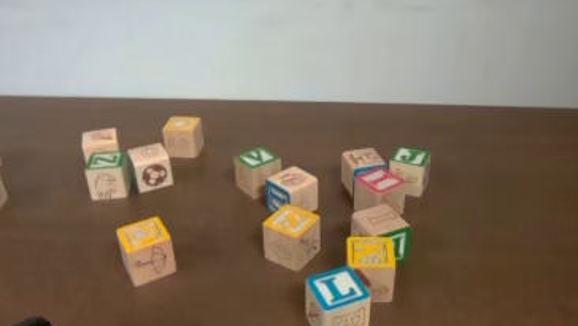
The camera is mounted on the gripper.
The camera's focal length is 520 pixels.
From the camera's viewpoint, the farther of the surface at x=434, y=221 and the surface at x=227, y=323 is the surface at x=434, y=221.
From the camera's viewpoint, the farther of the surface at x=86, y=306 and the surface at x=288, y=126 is the surface at x=288, y=126.
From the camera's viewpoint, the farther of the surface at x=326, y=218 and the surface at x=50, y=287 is the surface at x=326, y=218.
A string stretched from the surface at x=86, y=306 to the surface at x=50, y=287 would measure 3.7 centimetres.
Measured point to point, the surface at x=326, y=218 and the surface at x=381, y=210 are 6.0 centimetres apart.
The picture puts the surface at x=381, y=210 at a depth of 37.1 centimetres.
